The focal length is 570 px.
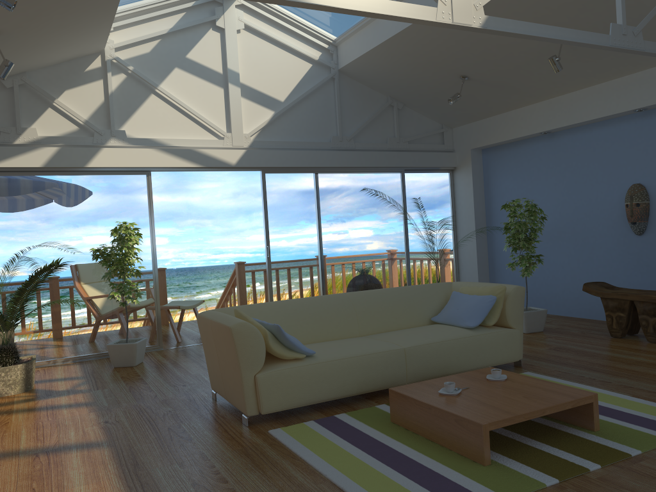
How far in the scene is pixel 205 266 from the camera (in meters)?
13.1

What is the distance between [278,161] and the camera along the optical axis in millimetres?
6826

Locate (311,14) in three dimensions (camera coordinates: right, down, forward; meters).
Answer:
(-0.19, -2.76, 6.76)

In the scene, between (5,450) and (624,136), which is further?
(624,136)

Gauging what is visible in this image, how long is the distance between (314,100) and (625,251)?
399 cm

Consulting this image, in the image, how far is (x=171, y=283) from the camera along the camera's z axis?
503 inches

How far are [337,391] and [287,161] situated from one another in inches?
150

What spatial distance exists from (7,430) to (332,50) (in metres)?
5.53

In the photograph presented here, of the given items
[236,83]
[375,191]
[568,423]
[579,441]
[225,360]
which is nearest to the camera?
[579,441]

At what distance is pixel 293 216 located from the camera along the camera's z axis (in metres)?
6.98

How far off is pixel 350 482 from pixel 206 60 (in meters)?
5.32

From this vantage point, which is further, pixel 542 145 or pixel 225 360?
pixel 542 145

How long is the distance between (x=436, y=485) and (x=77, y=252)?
15.5 ft

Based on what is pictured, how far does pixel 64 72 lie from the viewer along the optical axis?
231 inches

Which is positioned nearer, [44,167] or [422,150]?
[44,167]

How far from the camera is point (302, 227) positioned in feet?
23.1

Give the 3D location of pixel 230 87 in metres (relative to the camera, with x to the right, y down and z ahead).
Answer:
(-1.14, -1.84, 6.60)

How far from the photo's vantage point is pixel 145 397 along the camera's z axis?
430cm

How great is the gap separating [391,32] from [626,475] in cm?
499

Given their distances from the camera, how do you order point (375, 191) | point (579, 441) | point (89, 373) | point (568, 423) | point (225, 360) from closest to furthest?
point (579, 441), point (568, 423), point (225, 360), point (89, 373), point (375, 191)

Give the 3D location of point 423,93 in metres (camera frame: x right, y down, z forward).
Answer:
(1.23, -1.95, 7.28)

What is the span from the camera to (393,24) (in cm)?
613

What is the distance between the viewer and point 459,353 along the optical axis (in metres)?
4.12
